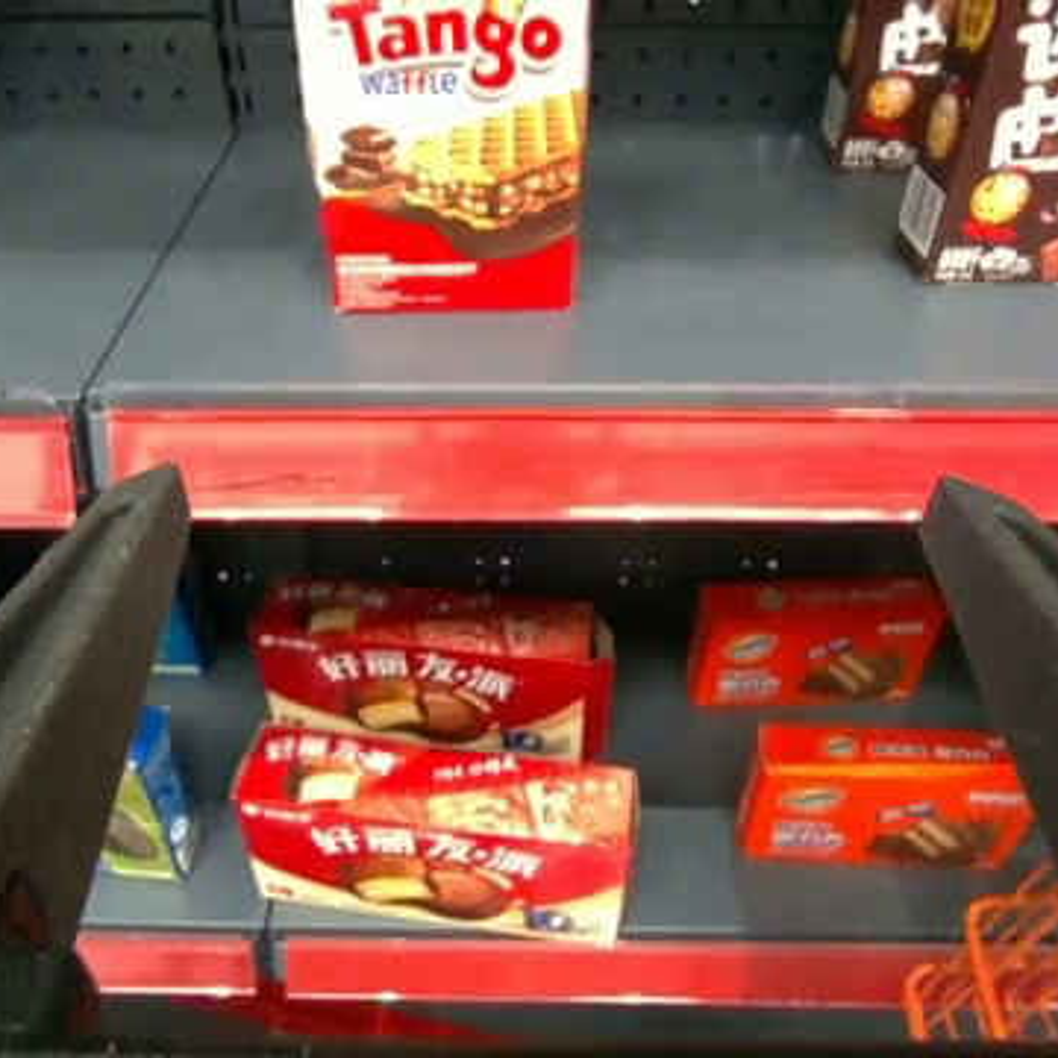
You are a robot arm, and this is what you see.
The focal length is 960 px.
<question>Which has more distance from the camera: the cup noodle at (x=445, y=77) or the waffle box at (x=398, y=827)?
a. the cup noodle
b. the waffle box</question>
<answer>b.</answer>
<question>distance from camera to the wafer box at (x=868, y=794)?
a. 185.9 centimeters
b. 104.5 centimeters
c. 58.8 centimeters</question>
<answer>c.</answer>
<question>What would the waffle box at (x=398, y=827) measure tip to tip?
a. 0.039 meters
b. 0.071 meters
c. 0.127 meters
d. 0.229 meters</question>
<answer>d.</answer>
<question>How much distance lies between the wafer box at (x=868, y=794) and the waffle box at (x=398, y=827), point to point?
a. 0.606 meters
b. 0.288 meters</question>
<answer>b.</answer>
